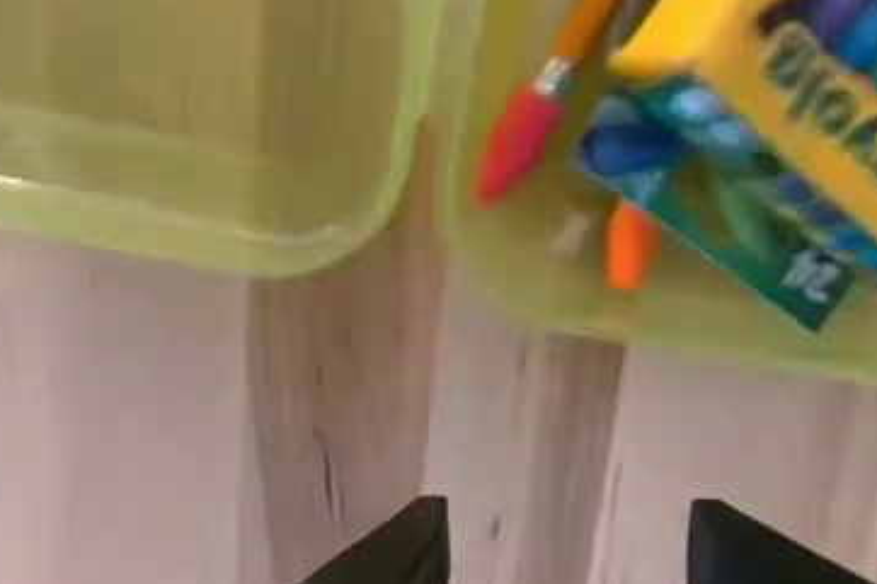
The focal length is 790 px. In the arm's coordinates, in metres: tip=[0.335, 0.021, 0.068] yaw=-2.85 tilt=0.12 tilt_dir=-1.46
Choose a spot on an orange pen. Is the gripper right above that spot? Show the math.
Orange pen: at (543, 105)
Going straight down, the gripper lands at: (548, 404)
Offset right in the picture ≈ -0.002 m
Offset up in the picture ≈ 0.067 m
Picture right, in the arm's axes = (cos(yaw), sin(yaw)) = (cos(-2.85), sin(-2.85)) = (-0.958, -0.287)
Picture up, in the arm's axes = (-sin(yaw), cos(yaw)) = (0.287, -0.958)
Move = offset right × picture right + offset up × picture up = -0.002 × (-0.958, -0.287) + 0.067 × (0.287, -0.958) = (0.021, -0.064) m
New position = tip + move = (0.335, 0.021) + (0.021, -0.064) = (0.356, -0.043) m
Distance to move = √(0.021² + (-0.064)²) = 0.067 m
Lined up (within 0.02 m)? 0.067 ≥ 0.02, so no
